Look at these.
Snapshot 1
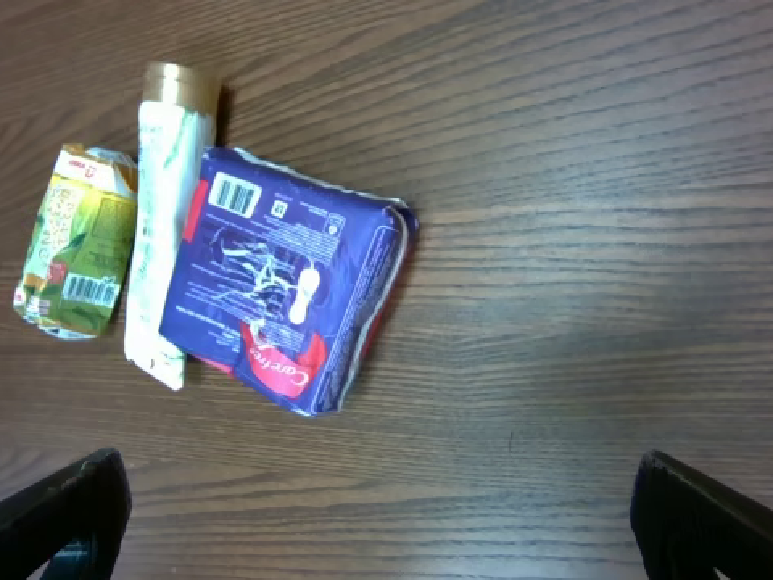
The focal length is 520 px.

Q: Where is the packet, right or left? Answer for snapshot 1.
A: left
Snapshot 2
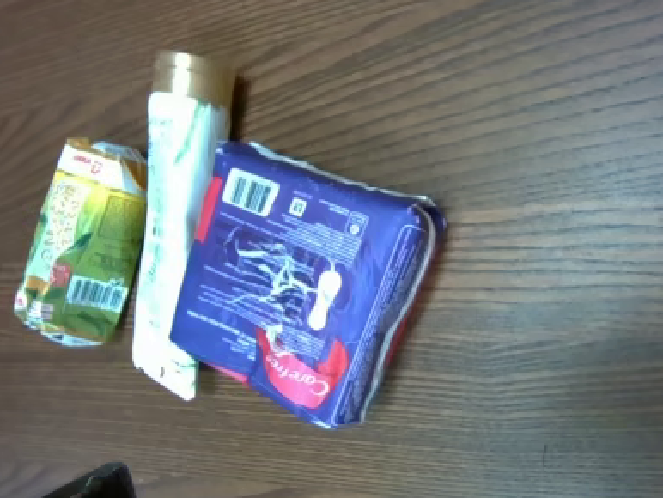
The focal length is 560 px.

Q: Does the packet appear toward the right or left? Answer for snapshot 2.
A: left
